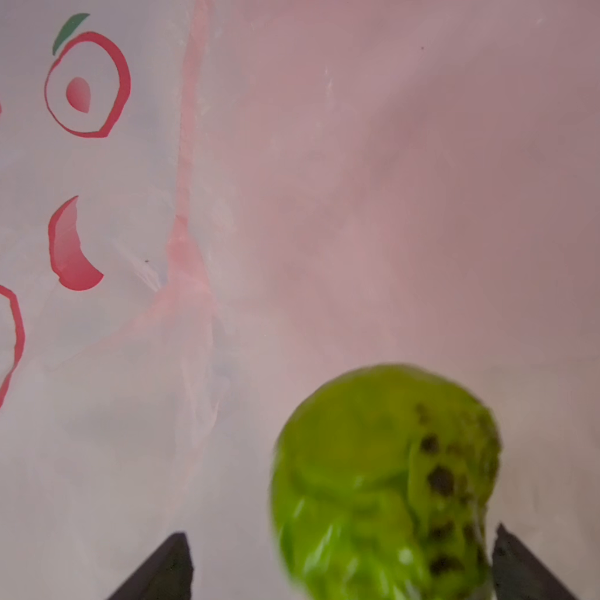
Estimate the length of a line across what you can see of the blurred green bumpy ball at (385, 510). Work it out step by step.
True size ~ 5.4 cm
Edge pixels: (271, 502), (485, 517)
Size in the image = sqrt((485 - 271)**2 + (517 - 502)**2) = 215 px
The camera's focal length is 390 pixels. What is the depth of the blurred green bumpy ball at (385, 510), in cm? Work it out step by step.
Depth = focal length * true size / size in the image = 390 * 5.4 / 215 = 9.8 cm
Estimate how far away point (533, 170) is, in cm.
12.9
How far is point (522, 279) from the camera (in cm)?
14.6
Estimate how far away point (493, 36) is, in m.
0.126
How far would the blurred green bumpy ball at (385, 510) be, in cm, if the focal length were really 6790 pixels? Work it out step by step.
Depth = focal length * true size / size in the image = 6790 * 5.4 / 215 = 170.5 cm
